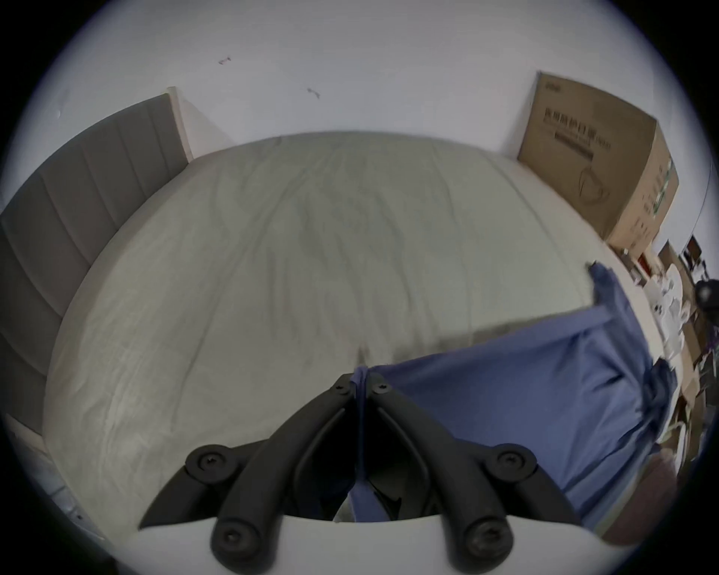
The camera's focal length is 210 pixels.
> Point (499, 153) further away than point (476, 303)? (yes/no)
Yes.
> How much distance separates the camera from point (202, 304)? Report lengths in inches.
Depth: 7.5 inches.
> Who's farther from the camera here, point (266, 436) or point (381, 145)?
point (381, 145)
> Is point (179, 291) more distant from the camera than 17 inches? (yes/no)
No.
